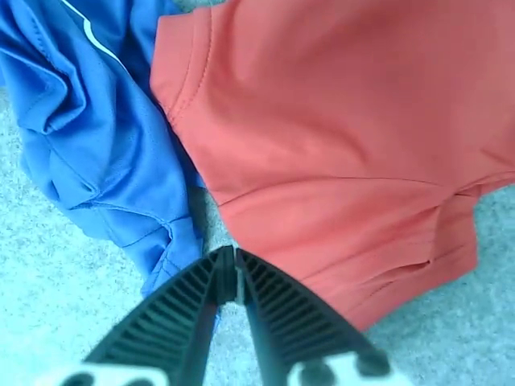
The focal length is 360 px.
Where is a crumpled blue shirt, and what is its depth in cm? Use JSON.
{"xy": [97, 137], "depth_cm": 16.4}
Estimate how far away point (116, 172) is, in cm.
18.3
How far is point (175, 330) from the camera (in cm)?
8.9
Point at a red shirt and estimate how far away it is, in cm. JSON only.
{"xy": [338, 145], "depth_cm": 20.4}
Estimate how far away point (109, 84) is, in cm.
16.2
